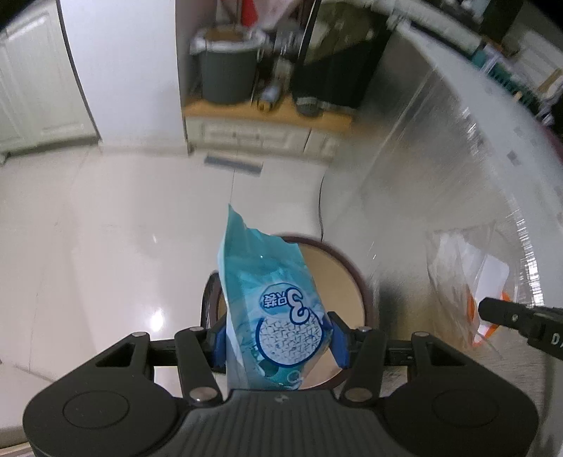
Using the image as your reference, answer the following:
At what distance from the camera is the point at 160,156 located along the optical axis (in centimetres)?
101.8

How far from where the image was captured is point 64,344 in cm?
67.1

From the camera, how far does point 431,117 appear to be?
0.368 m

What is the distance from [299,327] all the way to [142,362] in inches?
2.71

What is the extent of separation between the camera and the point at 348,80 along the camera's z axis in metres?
0.788

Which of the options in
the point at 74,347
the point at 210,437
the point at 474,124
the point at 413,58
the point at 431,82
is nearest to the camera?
the point at 210,437

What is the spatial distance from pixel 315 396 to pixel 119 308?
0.921m

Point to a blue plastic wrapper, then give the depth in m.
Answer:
(270,299), 0.112 m

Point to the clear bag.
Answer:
(464, 281)

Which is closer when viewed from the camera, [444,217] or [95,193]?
[444,217]

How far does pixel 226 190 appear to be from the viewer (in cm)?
100.9

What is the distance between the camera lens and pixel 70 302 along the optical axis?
2.399ft

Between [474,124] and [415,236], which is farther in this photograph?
[415,236]

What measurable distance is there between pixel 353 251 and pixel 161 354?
64.5 centimetres

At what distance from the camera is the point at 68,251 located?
0.793 meters

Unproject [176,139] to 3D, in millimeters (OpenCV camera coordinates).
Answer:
(-439, -493, 965)

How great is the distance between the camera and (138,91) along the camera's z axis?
2.335 ft

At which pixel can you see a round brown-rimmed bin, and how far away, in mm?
[348, 277], 419 mm

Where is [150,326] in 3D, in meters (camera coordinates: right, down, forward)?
(-0.435, 0.230, 0.775)

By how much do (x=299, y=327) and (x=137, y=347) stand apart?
0.070 metres
